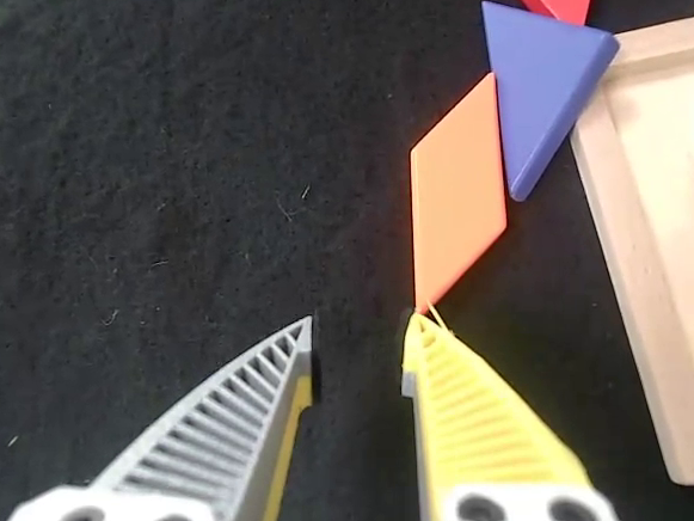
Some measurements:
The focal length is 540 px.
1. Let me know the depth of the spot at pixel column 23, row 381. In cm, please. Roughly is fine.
That's 16 cm.
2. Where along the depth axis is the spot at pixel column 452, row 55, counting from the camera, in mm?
166 mm, roughly.
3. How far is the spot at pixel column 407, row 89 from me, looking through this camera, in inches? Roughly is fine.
7 in or so.
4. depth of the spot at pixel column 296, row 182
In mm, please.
That's 163 mm.
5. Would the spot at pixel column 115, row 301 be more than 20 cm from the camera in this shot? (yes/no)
no
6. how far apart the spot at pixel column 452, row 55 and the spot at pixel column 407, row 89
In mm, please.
They're about 17 mm apart.
